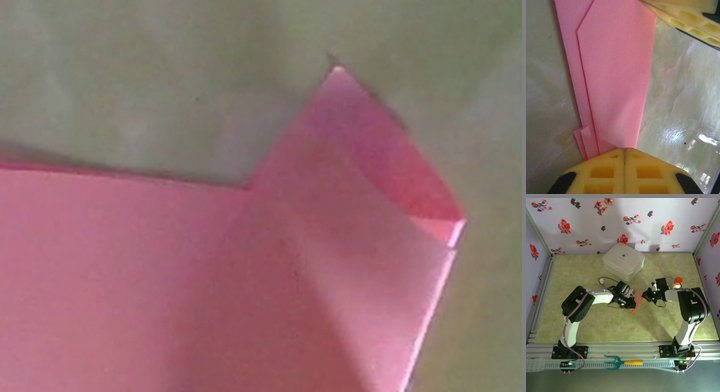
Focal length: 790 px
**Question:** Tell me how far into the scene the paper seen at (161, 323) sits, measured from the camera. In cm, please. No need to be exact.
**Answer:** 9

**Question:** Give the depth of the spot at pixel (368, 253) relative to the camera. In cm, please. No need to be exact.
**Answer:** 7

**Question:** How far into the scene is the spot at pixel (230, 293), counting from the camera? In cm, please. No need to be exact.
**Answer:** 8

